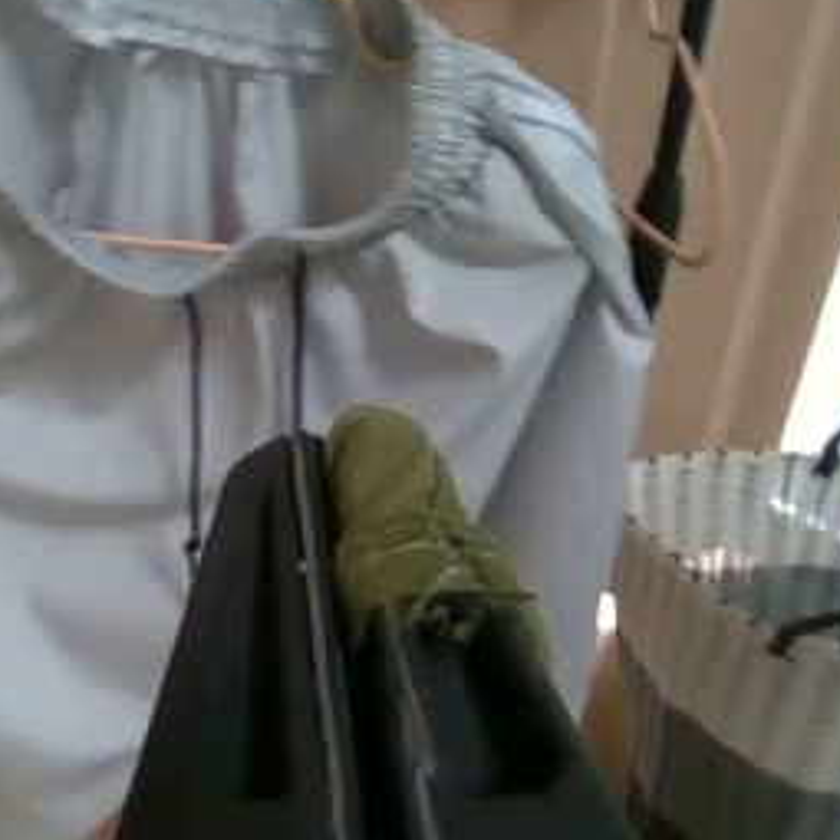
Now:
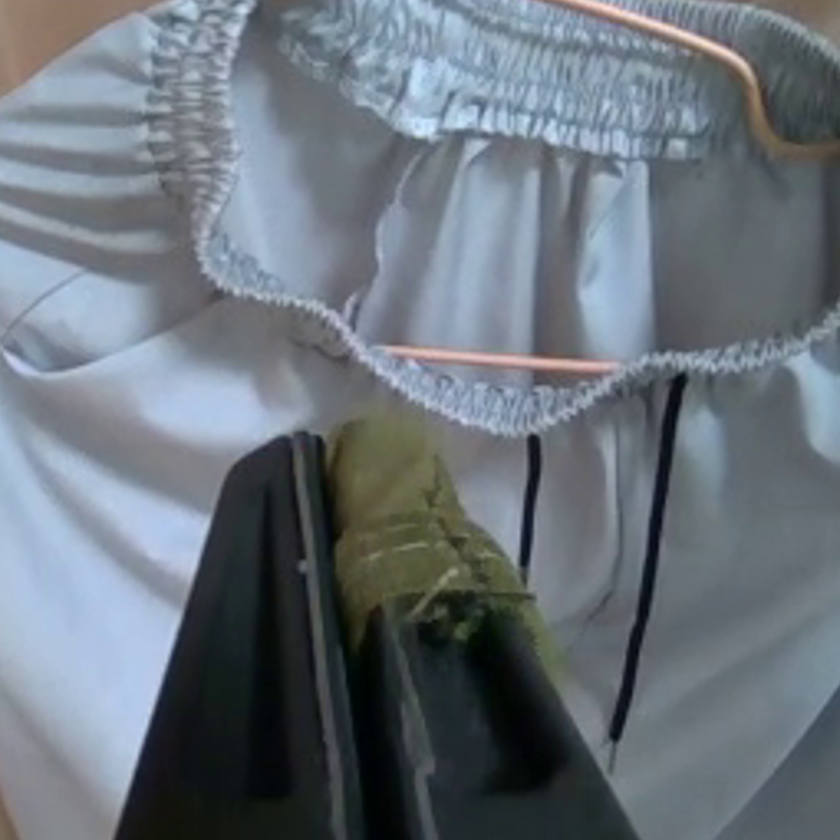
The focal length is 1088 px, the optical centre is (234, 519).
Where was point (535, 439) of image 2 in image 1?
[192, 308]
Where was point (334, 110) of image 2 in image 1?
[30, 20]
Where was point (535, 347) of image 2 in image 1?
[214, 234]
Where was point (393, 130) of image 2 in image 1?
[75, 38]
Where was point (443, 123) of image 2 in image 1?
[115, 34]
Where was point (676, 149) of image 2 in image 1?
[303, 63]
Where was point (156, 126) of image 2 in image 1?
out of view
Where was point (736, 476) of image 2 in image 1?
[362, 342]
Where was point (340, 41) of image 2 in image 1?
out of view
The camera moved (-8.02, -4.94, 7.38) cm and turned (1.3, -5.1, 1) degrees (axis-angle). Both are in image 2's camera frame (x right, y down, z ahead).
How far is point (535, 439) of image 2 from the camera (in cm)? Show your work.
In image 1: (192, 308)
Lens distortion: small
With the camera's turn undone = (192, 308) rotated by (-1.3, 5.1, -1) degrees = (285, 333)
Shift in x = 285 - 535 = -250 px
Pixels from centre = 285 - 234 = 51 px
Depth = (focal length × move right - pixels from centre × move ahead) / shift = (1088 × (-8.02) - 51 × 7.38) / (-250) = (-8725.76 - 376.38) / (-250) = -9102.14 / (-250) = 36.4 cm
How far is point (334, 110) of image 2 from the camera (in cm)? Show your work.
In image 1: (30, 20)
Lens distortion: small
With the camera's turn undone = (30, 20) rotated by (-1.3, 5.1, -1) degrees = (122, 58)
Shift in x = 122 - 334 = -212 px
Pixels from centre = 122 - 234 = -112 px
Depth = (focal length × move right - pixels from centre × move ahead) / shift = (1088 × (-8.02) - (-112) × 7.38) / (-212) = (-8725.76 - (-826.56)) / (-212) = -7899.2 / (-212) = 37.3 cm
